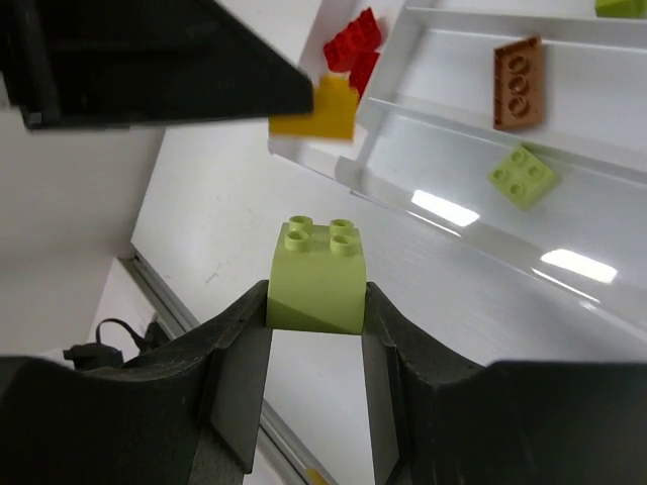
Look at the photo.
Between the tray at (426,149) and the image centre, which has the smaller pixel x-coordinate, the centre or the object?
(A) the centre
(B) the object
A
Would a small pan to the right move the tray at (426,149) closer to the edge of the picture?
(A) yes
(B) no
B
